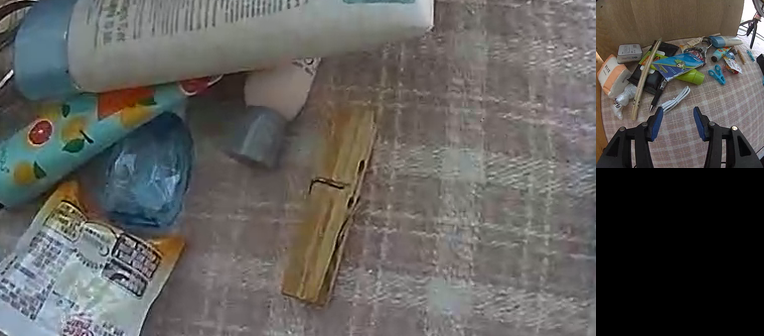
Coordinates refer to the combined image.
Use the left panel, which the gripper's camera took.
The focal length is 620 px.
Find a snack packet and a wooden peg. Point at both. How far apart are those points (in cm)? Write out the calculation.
Snack packet: at (83, 288), depth ≈ 17.8 cm
Wooden peg: at (334, 218), depth ≈ 17.7 cm
Difference in the image plane ≈ 8.2 cm
Depth difference = 17.8 − 17.7 = 0.1 cm
Straight-line distance = √(difference in the image plane² + depth difference²) = √(8.2² + 0.1²) = 8.2 cm
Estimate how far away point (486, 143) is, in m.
0.186
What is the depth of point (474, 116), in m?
0.188
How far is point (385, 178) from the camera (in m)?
0.189
